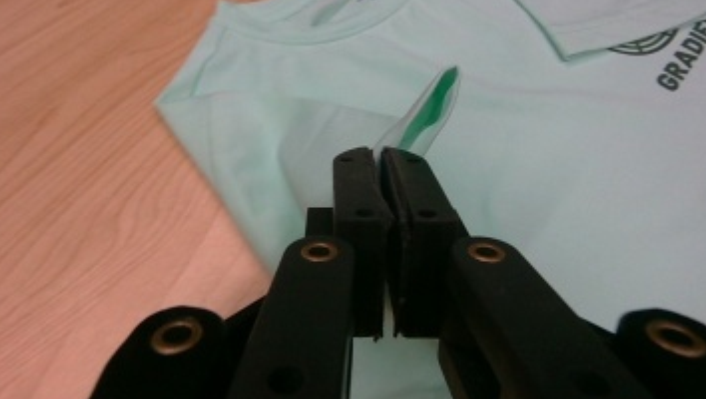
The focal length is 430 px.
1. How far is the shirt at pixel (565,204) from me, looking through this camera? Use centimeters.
17.3 centimeters
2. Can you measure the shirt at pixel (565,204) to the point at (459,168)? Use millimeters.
43 millimeters
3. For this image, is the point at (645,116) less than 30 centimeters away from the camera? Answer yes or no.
yes
